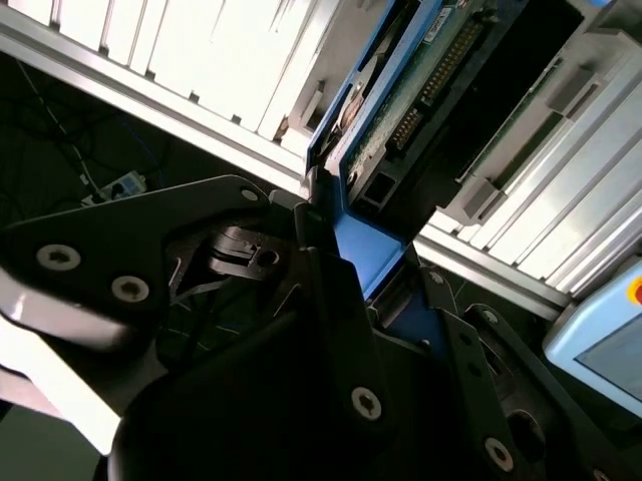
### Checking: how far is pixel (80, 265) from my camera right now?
From the lens, pixel (80, 265) is about 6.8 centimeters away.

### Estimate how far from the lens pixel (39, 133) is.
The camera is separated from pixel (39, 133) by 121.8 centimeters.

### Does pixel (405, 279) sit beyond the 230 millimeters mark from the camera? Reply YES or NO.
NO

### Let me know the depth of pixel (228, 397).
The depth of pixel (228, 397) is 6.4 centimeters.

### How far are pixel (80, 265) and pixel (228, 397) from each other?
Measured in 3D, the distance from pixel (80, 265) to pixel (228, 397) is 3.4 centimeters.

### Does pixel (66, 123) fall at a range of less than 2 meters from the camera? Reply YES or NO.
YES

